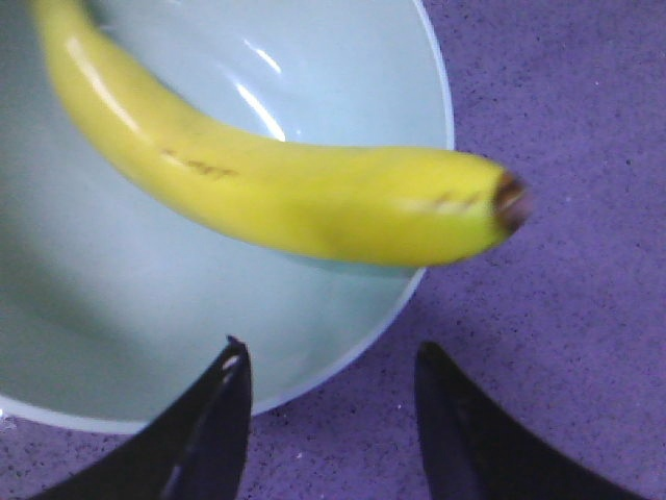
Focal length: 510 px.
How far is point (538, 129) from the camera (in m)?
0.346
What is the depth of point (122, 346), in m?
0.190
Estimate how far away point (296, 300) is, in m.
0.214
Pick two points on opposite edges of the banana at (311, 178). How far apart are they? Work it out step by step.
Real size ≈ 17.1 cm
Edge pixels: (50, 76), (487, 248)
Size in the image = √((487 − 50)² + (248 − 76)²) = 470 px
